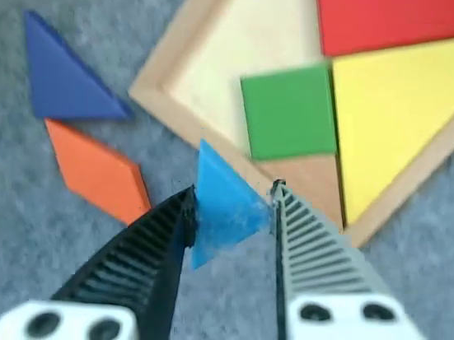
1. Between the big yellow triangle at <406, 104> and the dark blue triangle at <59, 77>, what's closest to the camera?
That would be the big yellow triangle.
2. How much is the width of the green square?
My estimate is 1.4 in.
3. Please tell me the depth of the square wooden tray as seen from the camera.
Approximately 6.2 in.
